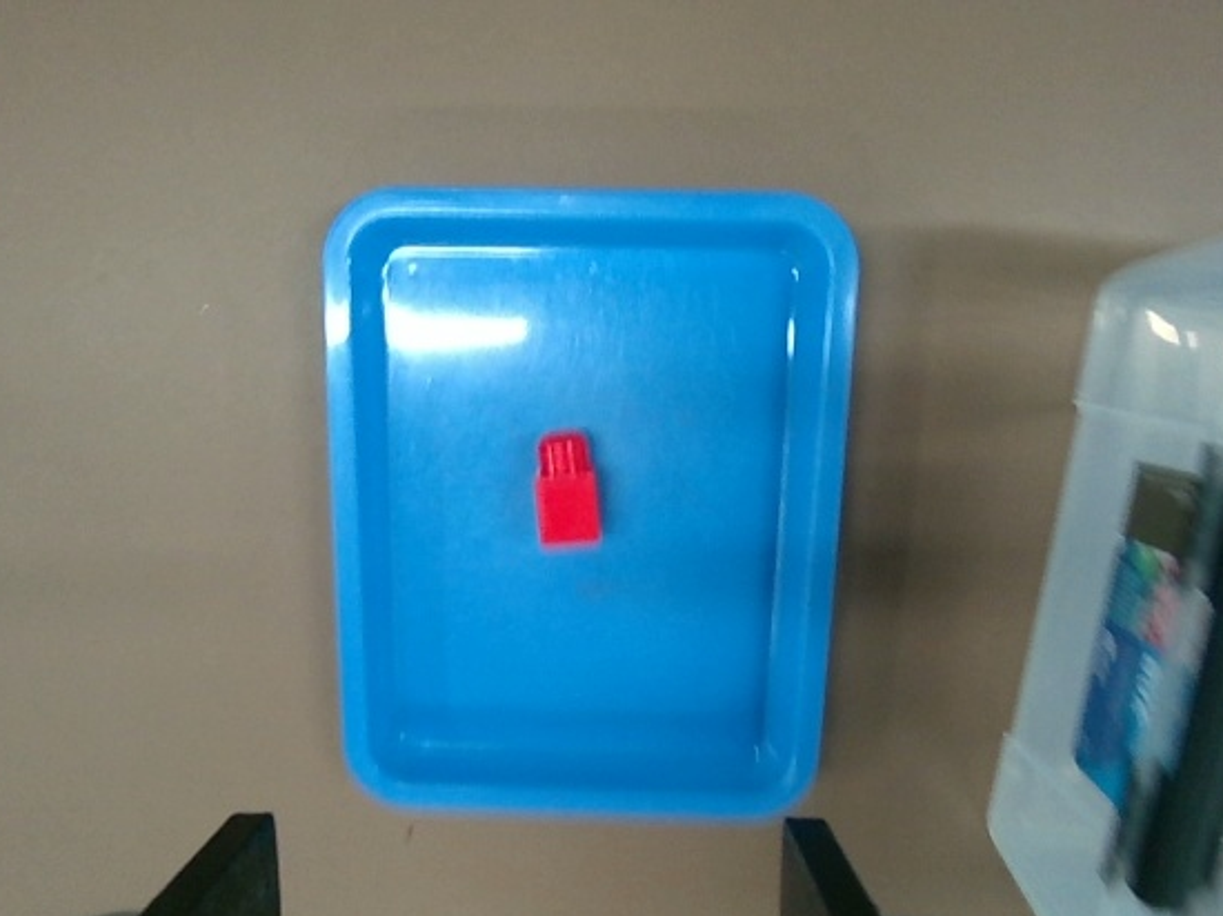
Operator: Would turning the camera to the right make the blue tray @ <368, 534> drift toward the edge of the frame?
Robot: Yes.
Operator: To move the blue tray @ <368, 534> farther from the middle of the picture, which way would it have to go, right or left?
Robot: Left.
